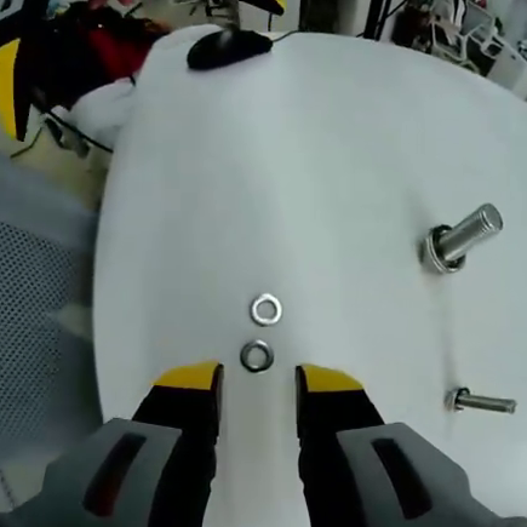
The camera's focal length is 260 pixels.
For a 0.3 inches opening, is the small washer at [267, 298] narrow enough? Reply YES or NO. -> NO.
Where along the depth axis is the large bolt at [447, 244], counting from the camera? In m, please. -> 0.13 meters.
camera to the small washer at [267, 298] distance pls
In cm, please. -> 15 centimeters.
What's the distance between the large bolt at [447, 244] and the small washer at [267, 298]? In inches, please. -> 5 inches.
